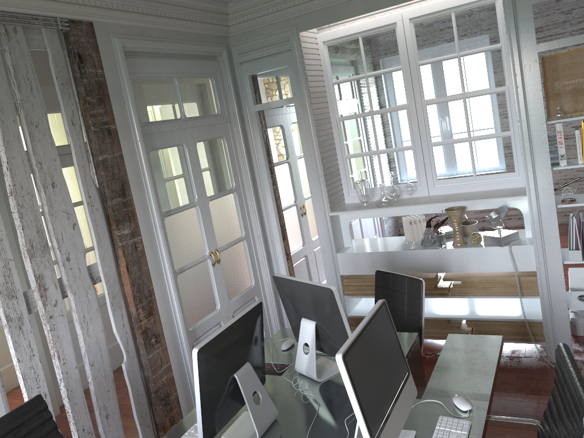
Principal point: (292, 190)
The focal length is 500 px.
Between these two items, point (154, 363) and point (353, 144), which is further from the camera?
point (353, 144)

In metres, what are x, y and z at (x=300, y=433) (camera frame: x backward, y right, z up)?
(-2.06, 0.04, -0.99)

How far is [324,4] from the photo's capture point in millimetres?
3753

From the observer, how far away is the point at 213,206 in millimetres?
3936

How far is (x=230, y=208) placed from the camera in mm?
4139

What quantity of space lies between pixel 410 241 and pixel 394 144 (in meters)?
0.81

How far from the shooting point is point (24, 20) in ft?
8.56

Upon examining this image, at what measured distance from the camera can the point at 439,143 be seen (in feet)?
13.0

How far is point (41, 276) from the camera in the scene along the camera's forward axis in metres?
2.61

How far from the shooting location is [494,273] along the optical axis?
12.2 ft

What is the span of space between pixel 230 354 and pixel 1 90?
173 centimetres

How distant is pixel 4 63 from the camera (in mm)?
4034

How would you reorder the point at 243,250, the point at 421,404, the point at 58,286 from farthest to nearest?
1. the point at 243,250
2. the point at 58,286
3. the point at 421,404

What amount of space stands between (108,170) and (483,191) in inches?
105

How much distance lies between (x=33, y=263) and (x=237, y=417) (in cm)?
129

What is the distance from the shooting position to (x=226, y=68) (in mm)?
4159

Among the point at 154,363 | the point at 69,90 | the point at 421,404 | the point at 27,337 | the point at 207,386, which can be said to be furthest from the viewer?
the point at 154,363

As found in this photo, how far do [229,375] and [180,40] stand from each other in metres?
2.54

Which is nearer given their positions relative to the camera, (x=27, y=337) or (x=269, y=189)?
(x=27, y=337)

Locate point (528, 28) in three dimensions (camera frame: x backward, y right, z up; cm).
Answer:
(-323, 151, 104)

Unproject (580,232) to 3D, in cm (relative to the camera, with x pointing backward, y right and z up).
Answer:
(-349, 200, -29)

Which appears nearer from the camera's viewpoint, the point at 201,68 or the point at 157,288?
the point at 157,288

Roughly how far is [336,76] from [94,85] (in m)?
2.03
